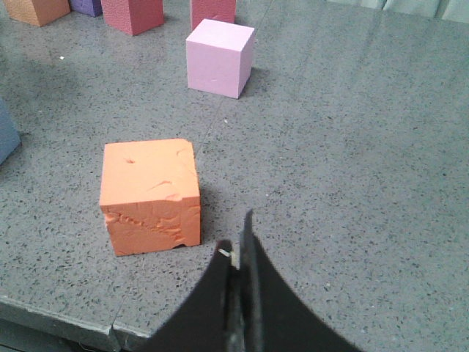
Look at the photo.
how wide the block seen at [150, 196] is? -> 6.2 centimeters.
